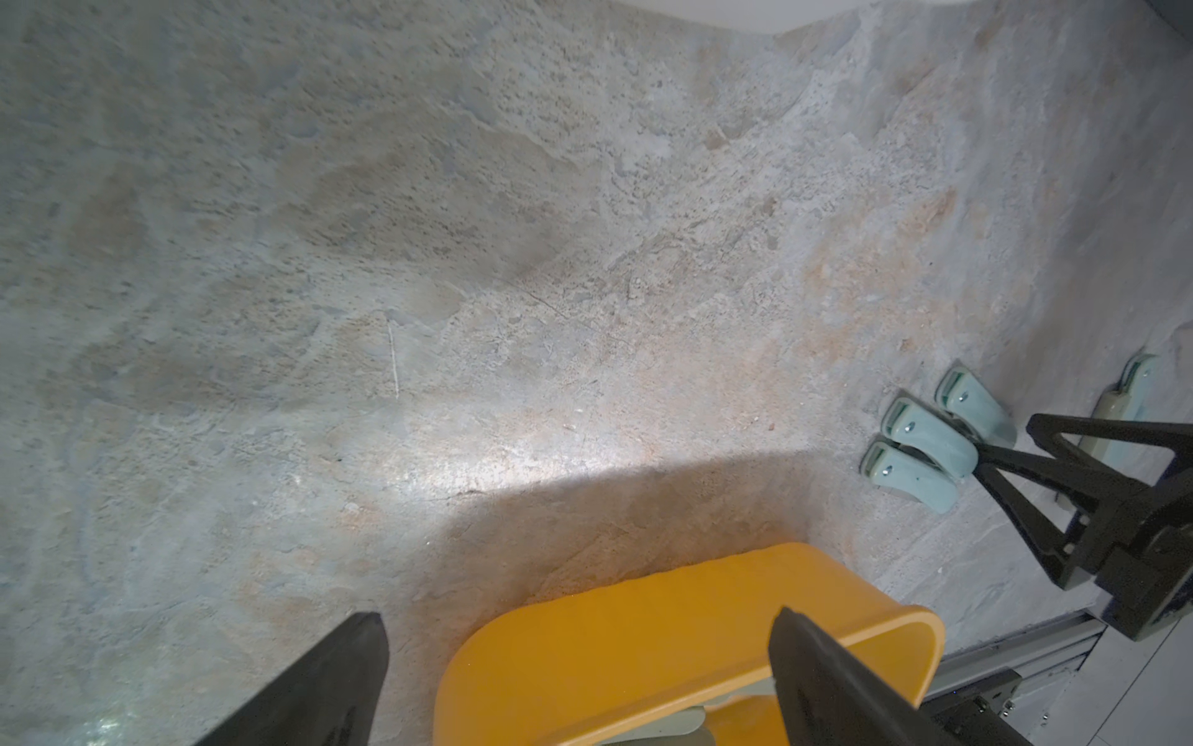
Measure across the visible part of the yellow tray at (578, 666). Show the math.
Real size ≈ 20.9 cm
Opposite edges: (445, 672), (935, 615)
Apparent size = sqrt((935 - 445)^2 + (672 - 615)^2) = 493 px
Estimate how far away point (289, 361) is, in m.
0.122
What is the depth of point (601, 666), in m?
0.149
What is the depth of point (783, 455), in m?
0.212
